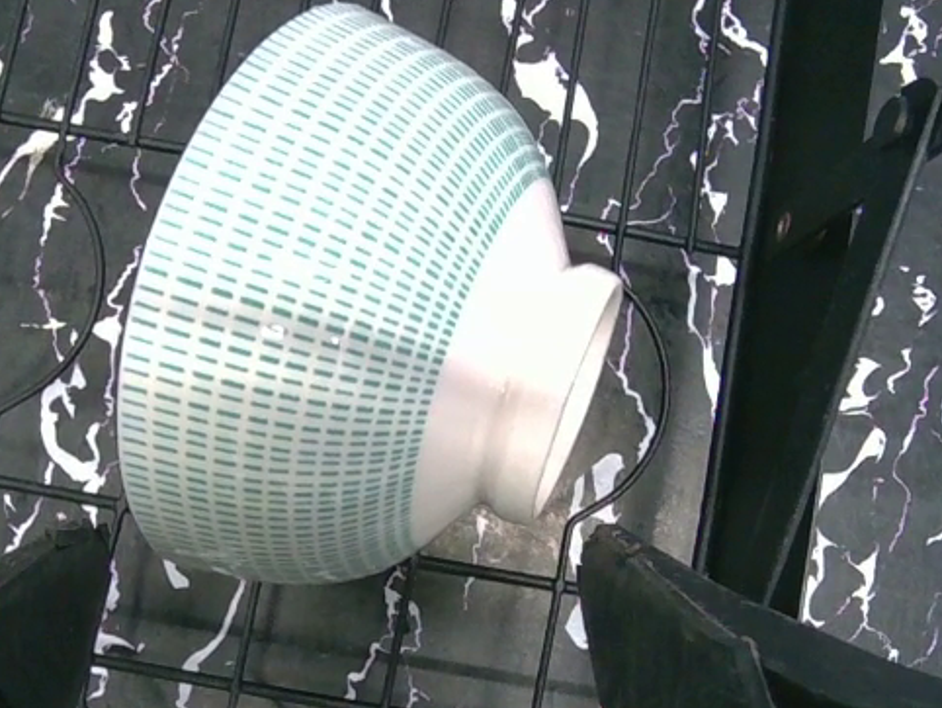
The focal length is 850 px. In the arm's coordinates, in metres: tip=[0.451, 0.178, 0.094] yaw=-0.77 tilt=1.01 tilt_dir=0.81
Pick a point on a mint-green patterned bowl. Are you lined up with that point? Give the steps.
Mint-green patterned bowl: pixel (366, 335)
Spot straight below the gripper: (337, 541)
Error right in the picture ~ 0.005 m
Error up in the picture ~ 0.029 m
Picture right, in the arm's axes = (cos(yaw), sin(yaw)) = (cos(-0.77), sin(-0.77)) = (0.718, -0.696)
Picture up, in the arm's axes = (-sin(yaw), cos(yaw)) = (0.696, 0.718)
Move = error right * picture right + error up * picture up = 0.005 * (0.718, -0.696) + 0.029 * (0.696, 0.718) = (0.024, 0.017) m
Target = tip + move = (0.451, 0.178) + (0.024, 0.017) = (0.475, 0.195) m
Distance to move = sqrt(0.024**2 + 0.017**2) = 0.029 m
Lined up (within 0.02 m)? 0.029 >= 0.02, so no
